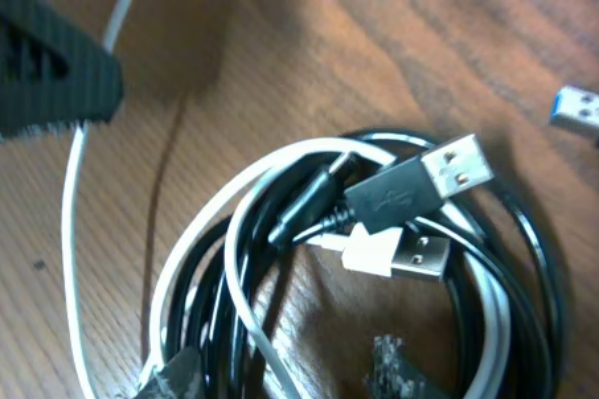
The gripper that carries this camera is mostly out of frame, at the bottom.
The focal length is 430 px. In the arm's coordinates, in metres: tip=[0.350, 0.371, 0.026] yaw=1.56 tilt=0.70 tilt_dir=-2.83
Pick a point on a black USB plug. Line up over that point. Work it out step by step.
Black USB plug: at (407, 190)
Going straight down, the gripper lands at: (303, 381)
Offset right in the image ≈ 0.032 m
Offset up in the image ≈ 0.046 m
Image right, in the arm's axes = (cos(yaw), sin(yaw)) = (cos(1.56), sin(1.56)) = (0.011, 1.000)
Image up, in the arm's axes = (-sin(yaw), cos(yaw)) = (-1.000, 0.011)
Move = offset right · image right + offset up · image up = 0.032 · (0.011, 1.000) + 0.046 · (-1.000, 0.011) = (-0.046, 0.033) m
New position = tip + move = (0.350, 0.371) + (-0.046, 0.033) = (0.304, 0.404) m
Distance to move = √((-0.046)² + 0.033²) = 0.057 m
Already lined up (within 0.02 m)? 0.057 ≥ 0.02, so no
